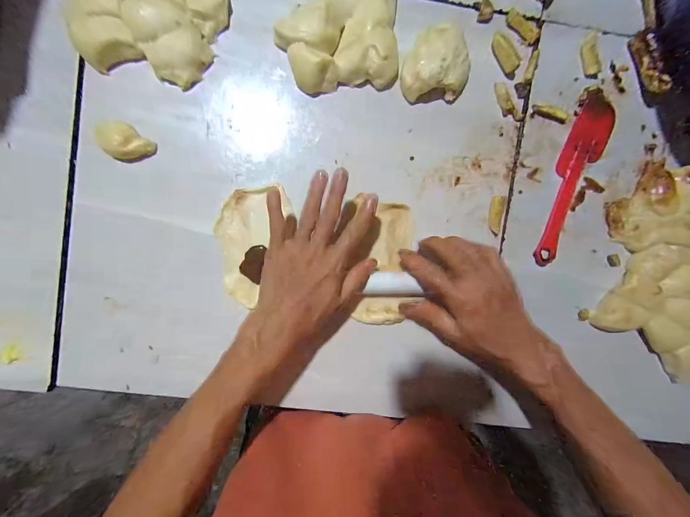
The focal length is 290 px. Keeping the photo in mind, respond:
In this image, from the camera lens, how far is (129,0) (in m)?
0.30

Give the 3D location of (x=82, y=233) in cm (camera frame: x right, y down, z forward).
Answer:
(-29.7, -2.8, 33.1)

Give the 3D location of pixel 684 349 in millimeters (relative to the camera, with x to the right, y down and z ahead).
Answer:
(432, 115, 372)

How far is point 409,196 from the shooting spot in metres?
0.35

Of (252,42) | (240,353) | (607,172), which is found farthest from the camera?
(607,172)

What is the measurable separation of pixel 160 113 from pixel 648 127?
0.58m

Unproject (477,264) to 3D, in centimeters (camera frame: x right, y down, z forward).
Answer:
(13.4, 0.6, 29.5)

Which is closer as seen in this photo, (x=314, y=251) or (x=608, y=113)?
(x=314, y=251)

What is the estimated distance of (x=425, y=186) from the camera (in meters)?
0.35

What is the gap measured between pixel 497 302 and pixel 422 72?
25.6 centimetres

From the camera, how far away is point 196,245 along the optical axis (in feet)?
1.20

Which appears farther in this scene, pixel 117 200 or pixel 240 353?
pixel 117 200

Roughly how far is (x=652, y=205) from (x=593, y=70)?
0.17 meters

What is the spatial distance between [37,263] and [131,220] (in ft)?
0.53

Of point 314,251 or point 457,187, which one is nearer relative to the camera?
point 314,251

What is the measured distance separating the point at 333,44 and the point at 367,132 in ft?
0.31

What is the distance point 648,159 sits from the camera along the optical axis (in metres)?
0.36

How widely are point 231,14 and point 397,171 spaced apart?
0.25 meters

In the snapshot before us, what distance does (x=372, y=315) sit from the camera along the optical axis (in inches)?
13.74

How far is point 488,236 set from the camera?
0.36 meters

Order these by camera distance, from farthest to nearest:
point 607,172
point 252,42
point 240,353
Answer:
point 607,172
point 252,42
point 240,353

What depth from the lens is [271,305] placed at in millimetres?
272

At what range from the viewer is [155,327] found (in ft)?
1.14
